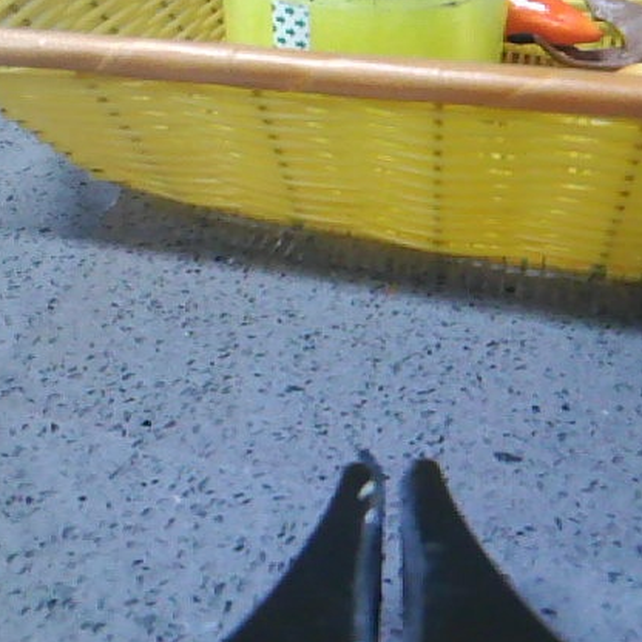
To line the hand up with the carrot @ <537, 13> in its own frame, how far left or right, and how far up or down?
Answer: right: 2.8 in, up: 3.0 in
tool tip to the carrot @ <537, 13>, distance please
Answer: 11.2 in
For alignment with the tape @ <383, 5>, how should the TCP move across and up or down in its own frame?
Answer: right: 0.1 in, up: 3.0 in
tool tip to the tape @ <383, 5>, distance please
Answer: 7.4 in
